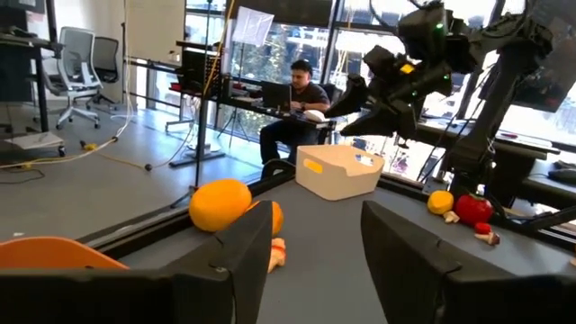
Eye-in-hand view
is the white basket located at (338, 170) left or right of the orange fruit located at (220, 199) in this picture?
Answer: Right
Based on the image, is the white basket located at (338, 170) less than 5 inches across? (Y/N)
Answer: N
